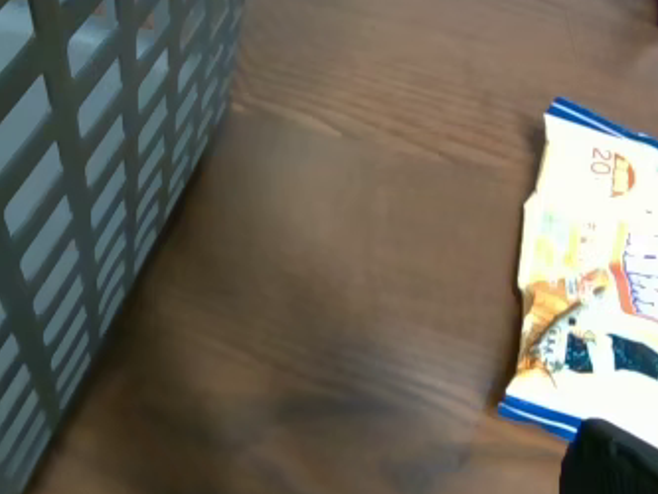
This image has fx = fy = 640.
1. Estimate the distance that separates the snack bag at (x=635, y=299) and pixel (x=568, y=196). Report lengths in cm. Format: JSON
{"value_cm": 7.5}
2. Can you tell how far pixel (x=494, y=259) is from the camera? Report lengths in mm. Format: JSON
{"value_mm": 407}
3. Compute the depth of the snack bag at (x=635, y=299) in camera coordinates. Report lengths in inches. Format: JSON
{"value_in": 14.3}
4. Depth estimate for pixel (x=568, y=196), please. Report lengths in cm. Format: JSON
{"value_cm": 40.5}
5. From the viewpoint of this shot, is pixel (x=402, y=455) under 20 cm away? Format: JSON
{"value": false}
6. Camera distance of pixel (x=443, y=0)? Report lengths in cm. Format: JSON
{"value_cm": 55.1}
